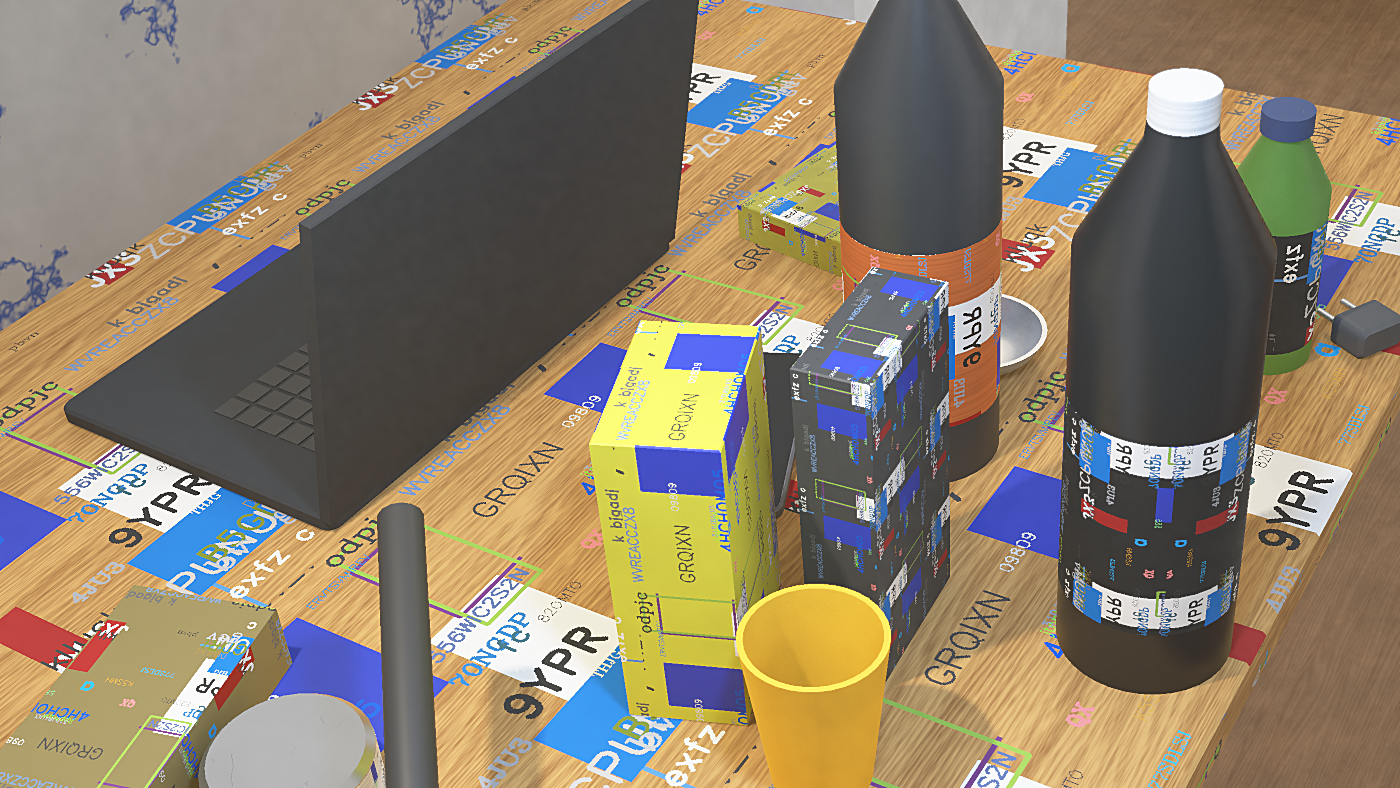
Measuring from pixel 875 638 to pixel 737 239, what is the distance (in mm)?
497

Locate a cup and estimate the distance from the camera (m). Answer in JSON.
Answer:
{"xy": [816, 655], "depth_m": 0.878}

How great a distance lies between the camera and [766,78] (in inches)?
58.59

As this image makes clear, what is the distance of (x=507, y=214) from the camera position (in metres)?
1.069

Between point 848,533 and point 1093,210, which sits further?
point 848,533

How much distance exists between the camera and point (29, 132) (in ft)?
4.104

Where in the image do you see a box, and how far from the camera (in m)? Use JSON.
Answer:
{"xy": [878, 448], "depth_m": 0.842}

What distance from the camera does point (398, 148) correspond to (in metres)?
1.444

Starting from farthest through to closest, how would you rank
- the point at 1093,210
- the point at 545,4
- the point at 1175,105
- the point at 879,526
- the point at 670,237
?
1. the point at 545,4
2. the point at 670,237
3. the point at 879,526
4. the point at 1093,210
5. the point at 1175,105

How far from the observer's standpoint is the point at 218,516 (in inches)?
42.73

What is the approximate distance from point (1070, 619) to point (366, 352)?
0.402 m

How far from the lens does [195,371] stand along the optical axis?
1.191 metres

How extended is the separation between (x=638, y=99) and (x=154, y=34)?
1.323ft

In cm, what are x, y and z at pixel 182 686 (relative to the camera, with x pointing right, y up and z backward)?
(-25.7, -14.5, -91.2)

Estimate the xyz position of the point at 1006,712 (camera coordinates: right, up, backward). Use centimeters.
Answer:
(15.1, -15.7, -90.6)

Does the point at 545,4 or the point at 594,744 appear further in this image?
the point at 545,4

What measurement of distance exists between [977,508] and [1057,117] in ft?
1.534

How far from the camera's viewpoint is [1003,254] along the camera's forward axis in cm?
124.5

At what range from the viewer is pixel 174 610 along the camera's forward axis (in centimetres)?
95.9
